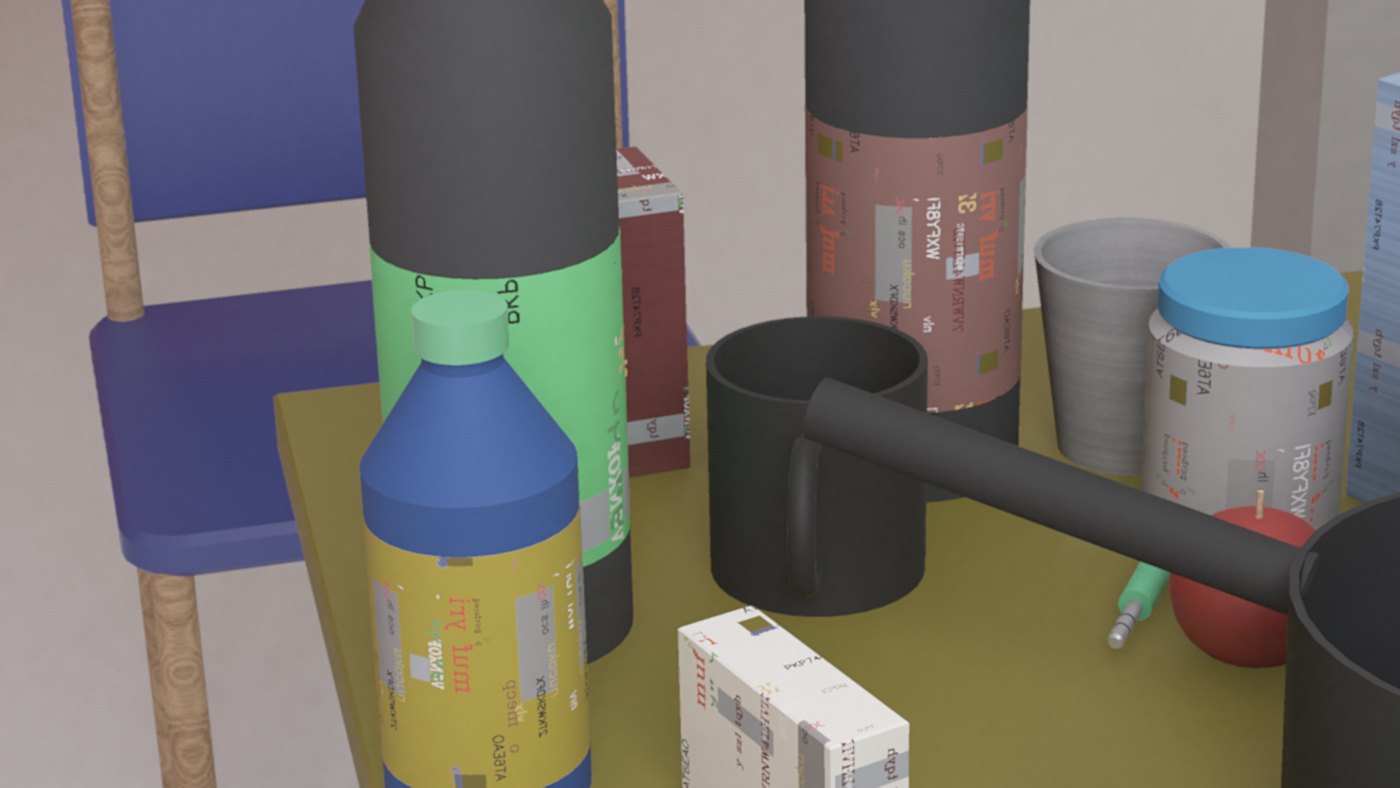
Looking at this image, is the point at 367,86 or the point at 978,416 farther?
the point at 978,416

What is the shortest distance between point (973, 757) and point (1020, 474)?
0.358 ft

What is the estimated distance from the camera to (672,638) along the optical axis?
1.037m

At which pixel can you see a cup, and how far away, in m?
[1105,329], 1.121 m

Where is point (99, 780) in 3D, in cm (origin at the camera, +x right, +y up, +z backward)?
(-51.5, -33.1, -240.9)

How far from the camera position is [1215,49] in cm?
425.2

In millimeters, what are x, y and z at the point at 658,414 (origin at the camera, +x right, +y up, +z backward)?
(-17, -8, -1155)

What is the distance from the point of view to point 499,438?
87.4 centimetres

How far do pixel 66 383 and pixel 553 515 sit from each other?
2.403 metres

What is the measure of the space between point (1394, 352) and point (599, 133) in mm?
342

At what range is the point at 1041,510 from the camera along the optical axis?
2.978 ft

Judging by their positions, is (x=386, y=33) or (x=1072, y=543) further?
(x=1072, y=543)

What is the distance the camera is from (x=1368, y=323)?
109.9 centimetres

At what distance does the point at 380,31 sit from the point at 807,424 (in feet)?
0.632

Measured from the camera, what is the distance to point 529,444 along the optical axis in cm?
88.0

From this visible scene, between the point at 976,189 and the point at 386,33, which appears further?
the point at 976,189

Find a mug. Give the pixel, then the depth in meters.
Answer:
(800, 491), 0.995 meters

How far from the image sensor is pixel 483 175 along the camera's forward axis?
3.064 ft

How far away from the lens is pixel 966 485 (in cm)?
91.7
